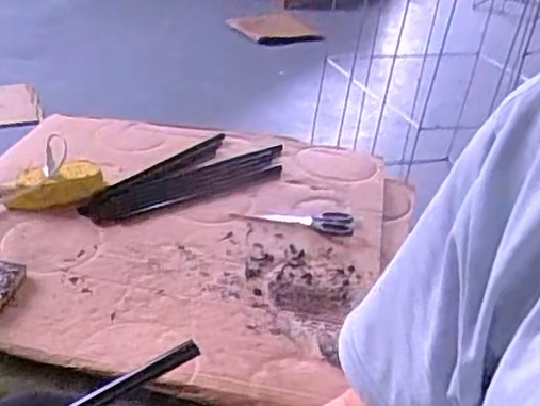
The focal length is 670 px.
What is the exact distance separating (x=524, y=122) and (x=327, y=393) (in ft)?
1.28

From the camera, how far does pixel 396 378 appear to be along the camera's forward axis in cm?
38.7

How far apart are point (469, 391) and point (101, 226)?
0.59m

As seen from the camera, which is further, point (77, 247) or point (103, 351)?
point (77, 247)

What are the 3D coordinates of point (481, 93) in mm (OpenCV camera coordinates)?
(518, -267, 1797)

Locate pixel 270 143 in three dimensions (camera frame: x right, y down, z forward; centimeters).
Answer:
(-0.2, -9.0, 105.5)

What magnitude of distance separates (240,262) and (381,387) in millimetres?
413

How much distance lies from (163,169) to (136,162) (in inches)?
1.93

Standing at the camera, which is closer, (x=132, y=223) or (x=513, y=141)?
(x=513, y=141)

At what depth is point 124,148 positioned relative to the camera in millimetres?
1041

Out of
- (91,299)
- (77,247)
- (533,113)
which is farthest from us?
(77,247)

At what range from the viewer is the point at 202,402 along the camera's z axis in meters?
0.62

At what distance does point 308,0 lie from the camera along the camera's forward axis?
2.75 meters

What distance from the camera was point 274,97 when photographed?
2477 millimetres

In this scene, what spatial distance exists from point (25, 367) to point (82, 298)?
0.355 ft

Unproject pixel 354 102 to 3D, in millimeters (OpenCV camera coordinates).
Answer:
(218, -264, 1884)

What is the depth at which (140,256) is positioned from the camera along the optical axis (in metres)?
0.79

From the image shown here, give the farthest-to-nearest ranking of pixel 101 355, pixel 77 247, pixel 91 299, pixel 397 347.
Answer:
pixel 77 247 → pixel 91 299 → pixel 101 355 → pixel 397 347

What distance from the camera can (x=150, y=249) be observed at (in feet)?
2.62

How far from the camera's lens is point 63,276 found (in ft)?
2.43

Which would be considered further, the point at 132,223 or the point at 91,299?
the point at 132,223

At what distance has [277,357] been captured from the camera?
665mm

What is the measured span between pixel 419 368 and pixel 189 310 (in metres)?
0.39
